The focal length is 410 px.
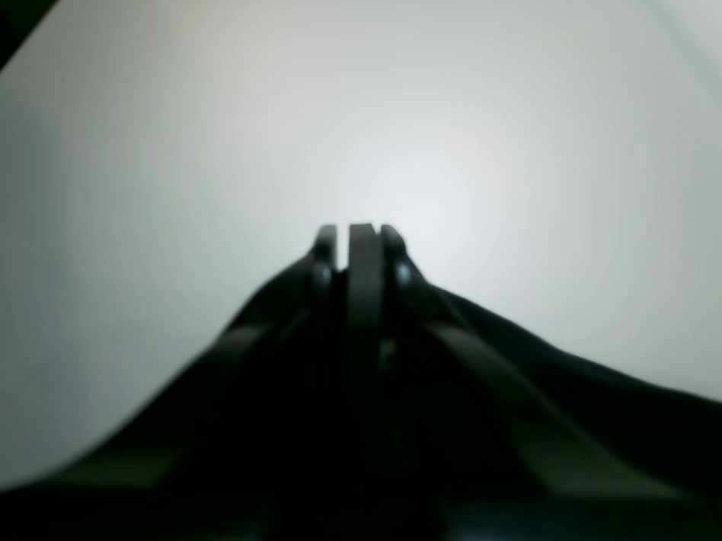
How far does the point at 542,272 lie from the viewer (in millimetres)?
225

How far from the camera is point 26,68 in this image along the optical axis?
0.836ft

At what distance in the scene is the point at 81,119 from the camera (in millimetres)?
246

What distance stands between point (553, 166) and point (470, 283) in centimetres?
9.0

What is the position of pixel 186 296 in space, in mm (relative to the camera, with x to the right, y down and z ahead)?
(-92, 14, 216)

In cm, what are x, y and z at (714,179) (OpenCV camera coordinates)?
(20.6, -5.3, 24.5)

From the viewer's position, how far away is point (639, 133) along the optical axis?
9.97 inches

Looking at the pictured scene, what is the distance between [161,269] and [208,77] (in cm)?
12.5

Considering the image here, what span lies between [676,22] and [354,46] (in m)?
0.22

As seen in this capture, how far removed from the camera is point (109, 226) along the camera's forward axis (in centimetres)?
22.7

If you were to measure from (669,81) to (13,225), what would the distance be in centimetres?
40.3

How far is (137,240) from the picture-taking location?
225mm

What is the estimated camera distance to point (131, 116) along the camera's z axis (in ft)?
0.81

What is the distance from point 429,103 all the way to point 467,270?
10.8 cm

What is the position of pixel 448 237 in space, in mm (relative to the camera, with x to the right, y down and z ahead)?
(48, -18, 230)

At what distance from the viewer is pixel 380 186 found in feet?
0.78

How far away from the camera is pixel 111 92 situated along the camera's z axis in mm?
252

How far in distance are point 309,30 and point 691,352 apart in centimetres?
28.8
